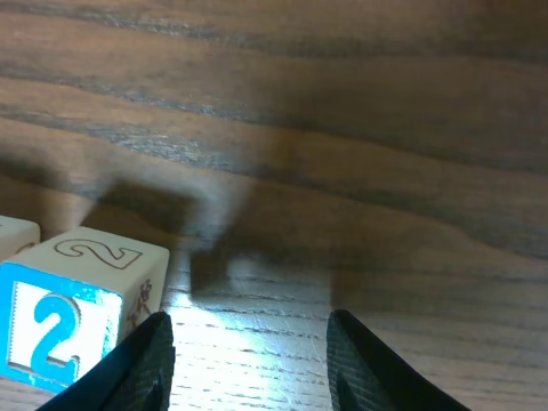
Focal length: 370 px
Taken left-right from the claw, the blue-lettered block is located 0.04 metres to the left.
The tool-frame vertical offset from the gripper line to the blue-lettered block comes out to 0.02 metres up.
